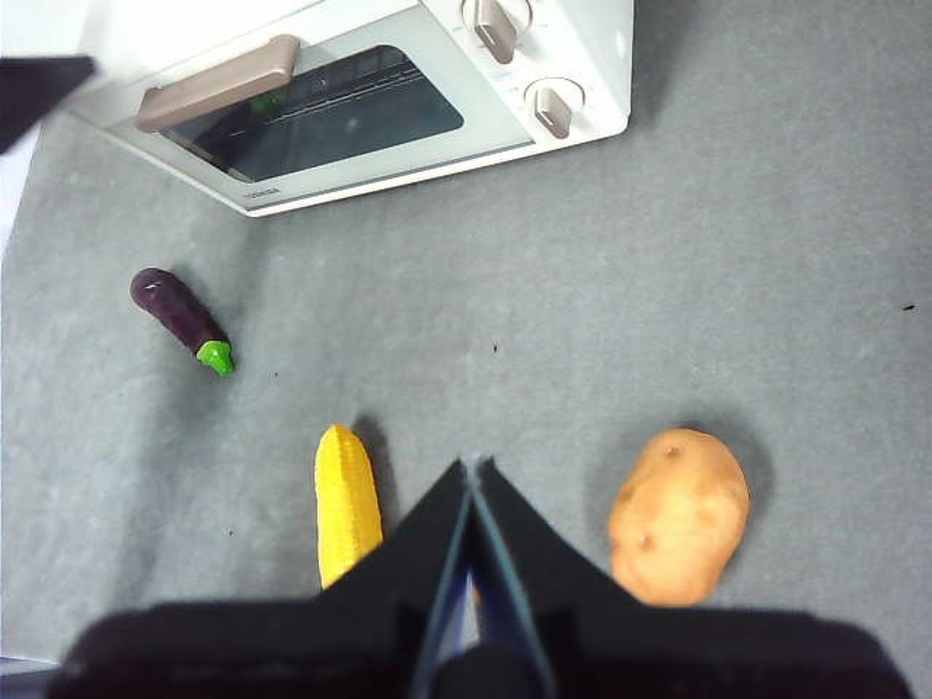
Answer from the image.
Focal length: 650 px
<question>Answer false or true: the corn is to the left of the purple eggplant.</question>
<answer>false</answer>
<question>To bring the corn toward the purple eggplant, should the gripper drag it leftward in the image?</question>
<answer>yes</answer>
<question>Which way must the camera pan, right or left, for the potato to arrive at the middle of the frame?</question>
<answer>right</answer>
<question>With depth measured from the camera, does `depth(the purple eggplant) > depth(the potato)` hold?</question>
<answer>yes</answer>
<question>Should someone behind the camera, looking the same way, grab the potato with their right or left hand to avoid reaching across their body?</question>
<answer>right</answer>
